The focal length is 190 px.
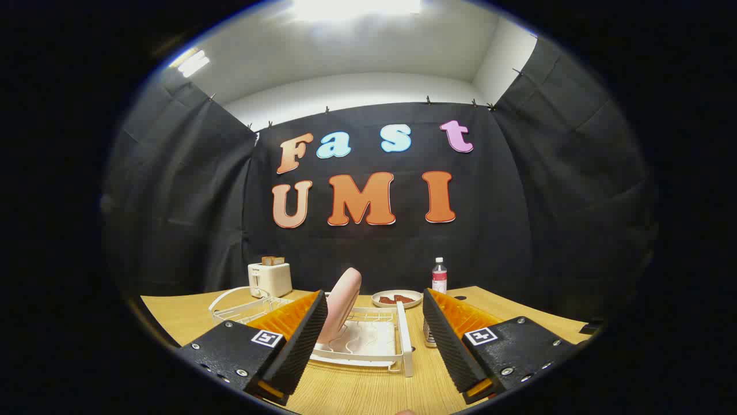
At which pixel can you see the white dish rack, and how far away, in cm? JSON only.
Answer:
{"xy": [369, 346], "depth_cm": 30.8}

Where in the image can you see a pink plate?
(345, 302)

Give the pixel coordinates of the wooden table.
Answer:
(345, 392)

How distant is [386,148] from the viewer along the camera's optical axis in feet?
3.291

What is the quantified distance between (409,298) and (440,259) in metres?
0.217

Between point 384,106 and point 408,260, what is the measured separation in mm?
1125

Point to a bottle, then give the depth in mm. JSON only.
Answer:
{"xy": [439, 275], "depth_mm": 660}

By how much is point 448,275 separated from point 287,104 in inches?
73.38

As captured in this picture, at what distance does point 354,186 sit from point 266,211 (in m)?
0.578

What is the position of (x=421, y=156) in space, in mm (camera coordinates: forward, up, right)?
(968, 369, 254)

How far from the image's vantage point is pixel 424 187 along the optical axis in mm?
929

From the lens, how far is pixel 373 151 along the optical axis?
3.315ft

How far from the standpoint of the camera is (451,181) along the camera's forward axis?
91.6cm

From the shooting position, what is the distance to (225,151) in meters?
0.886

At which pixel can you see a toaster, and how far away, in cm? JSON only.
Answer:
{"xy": [269, 279], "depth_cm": 60.3}

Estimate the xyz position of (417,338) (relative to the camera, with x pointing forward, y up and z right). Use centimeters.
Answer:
(34.9, -33.7, 10.1)

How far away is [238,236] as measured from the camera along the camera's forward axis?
3.102ft

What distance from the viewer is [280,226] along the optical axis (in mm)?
989

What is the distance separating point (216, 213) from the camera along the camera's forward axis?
83.1 cm

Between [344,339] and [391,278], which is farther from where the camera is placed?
[391,278]

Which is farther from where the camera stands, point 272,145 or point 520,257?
point 272,145
